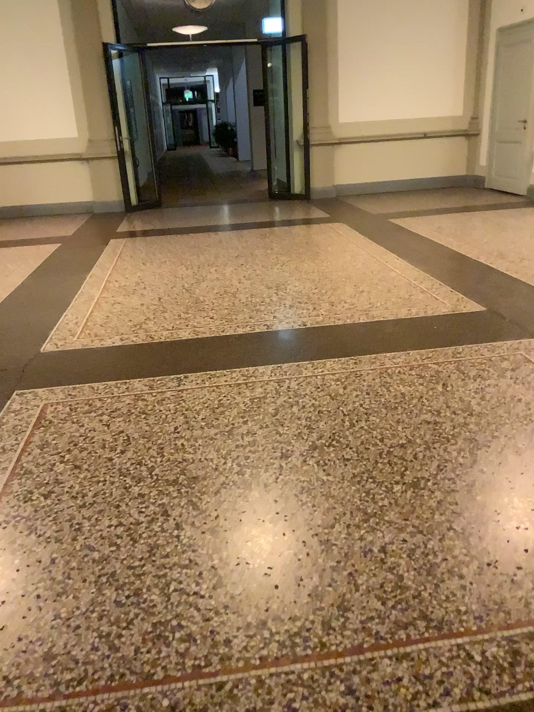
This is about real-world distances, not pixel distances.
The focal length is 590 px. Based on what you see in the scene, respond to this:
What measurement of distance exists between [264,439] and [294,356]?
87cm

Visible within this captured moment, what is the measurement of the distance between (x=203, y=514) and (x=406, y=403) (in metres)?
1.09

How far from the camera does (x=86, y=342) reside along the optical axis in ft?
11.6

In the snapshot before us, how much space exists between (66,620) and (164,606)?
0.83 ft

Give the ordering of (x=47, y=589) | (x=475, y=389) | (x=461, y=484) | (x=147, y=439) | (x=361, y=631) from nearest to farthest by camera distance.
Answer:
(x=361, y=631) → (x=47, y=589) → (x=461, y=484) → (x=147, y=439) → (x=475, y=389)

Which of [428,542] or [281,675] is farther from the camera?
[428,542]

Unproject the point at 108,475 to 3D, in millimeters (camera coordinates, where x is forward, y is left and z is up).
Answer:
(2164, 577, -467)

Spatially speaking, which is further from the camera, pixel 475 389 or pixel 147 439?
pixel 475 389

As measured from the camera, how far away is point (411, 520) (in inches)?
72.3

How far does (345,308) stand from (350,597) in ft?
8.18

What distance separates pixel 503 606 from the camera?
150 centimetres

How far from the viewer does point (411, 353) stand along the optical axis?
10.1 ft

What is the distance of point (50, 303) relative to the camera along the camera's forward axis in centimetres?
430

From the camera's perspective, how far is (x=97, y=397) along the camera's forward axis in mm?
2791

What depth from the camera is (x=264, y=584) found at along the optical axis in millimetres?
1617

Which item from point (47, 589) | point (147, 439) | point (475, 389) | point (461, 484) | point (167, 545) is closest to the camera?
point (47, 589)

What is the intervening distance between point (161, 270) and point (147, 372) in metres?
2.02

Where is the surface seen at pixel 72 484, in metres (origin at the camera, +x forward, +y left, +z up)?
(2.12, 0.70, -0.49)

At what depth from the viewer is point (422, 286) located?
14.0 ft

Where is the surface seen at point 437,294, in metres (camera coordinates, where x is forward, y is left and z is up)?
(4.05, -1.17, 0.37)

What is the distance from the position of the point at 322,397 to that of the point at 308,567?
3.56 ft

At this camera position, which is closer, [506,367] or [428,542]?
[428,542]

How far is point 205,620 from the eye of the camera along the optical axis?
1515mm
